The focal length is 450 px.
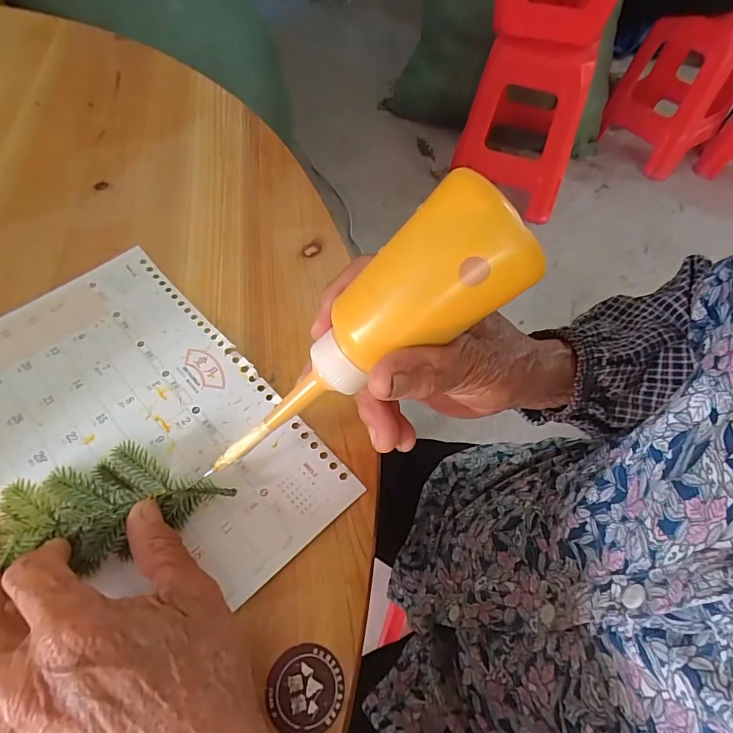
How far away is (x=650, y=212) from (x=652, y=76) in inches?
18.08

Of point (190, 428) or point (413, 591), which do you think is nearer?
point (190, 428)

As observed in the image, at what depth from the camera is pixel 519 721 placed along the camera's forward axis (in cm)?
28.9

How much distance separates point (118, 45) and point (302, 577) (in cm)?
57.6

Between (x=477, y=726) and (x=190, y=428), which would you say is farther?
(x=477, y=726)

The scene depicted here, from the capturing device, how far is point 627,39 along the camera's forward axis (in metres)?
1.551

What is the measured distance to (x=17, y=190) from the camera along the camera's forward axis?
1.237 feet

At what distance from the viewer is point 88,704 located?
0.154m

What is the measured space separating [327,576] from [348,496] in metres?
0.042

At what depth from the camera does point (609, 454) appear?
0.994 feet

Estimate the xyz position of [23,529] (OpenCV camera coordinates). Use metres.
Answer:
(-0.170, 0.081, 0.223)

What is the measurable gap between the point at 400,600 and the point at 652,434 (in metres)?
0.336

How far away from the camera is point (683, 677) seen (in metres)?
0.175

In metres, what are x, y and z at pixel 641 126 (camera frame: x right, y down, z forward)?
(0.947, -0.824, 1.521)

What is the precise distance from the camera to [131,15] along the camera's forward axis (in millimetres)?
1021

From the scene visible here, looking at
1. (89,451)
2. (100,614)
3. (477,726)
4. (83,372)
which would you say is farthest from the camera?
(477,726)

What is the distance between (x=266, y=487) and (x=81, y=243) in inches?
10.06

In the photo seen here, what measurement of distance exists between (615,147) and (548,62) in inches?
25.34

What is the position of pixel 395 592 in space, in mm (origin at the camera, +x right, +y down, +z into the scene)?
(32, 242, 475)

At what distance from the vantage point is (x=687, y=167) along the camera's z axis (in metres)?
1.470

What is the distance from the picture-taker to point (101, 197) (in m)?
0.376

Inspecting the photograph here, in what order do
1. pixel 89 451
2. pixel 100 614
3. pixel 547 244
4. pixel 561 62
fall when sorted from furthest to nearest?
pixel 547 244, pixel 561 62, pixel 89 451, pixel 100 614

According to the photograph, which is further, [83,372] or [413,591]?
[413,591]
